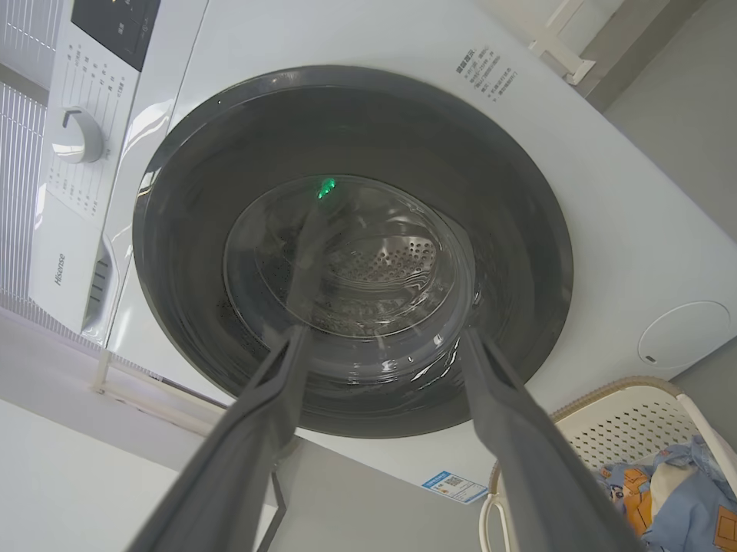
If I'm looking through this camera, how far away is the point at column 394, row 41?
31.1 centimetres
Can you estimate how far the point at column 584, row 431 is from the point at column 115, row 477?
165.9 centimetres
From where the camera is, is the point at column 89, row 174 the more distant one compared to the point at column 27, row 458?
No
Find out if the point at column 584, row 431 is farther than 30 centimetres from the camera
Yes
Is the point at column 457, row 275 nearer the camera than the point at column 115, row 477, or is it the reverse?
The point at column 457, row 275
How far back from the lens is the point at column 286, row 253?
45.9 centimetres
